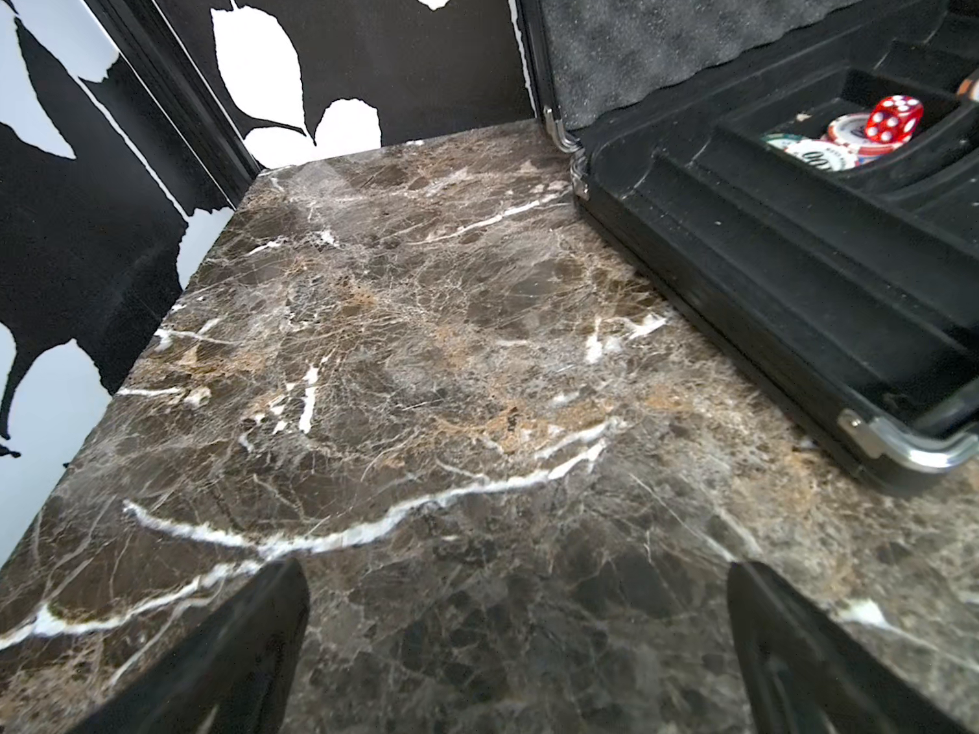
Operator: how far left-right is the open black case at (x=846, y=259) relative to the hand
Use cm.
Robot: 15.1 cm to the right
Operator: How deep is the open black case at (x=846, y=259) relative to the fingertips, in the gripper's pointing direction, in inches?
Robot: 5.0 in
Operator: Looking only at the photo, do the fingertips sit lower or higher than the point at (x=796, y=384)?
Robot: lower
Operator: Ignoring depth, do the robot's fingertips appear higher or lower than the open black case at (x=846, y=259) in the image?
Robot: lower
